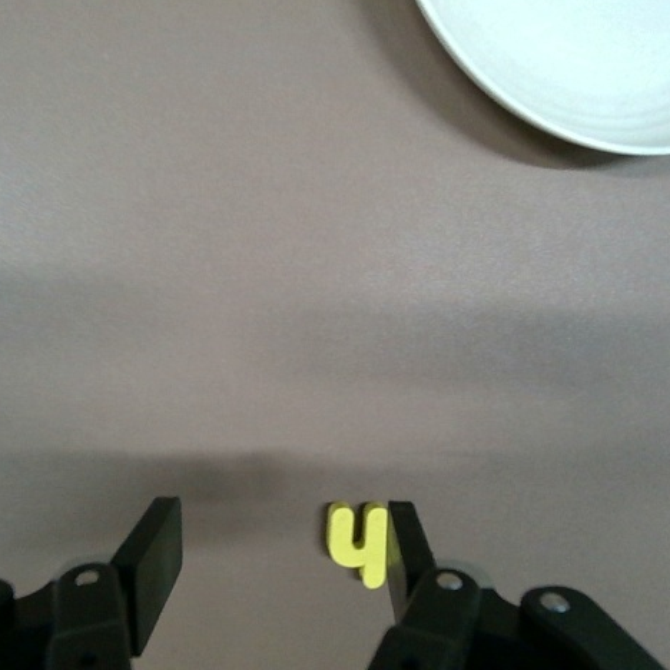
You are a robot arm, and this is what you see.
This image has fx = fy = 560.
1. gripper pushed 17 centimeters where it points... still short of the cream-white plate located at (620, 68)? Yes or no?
No
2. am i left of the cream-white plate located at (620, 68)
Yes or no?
Yes
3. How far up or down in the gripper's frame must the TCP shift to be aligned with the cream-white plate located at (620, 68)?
Up: 16.4 centimeters
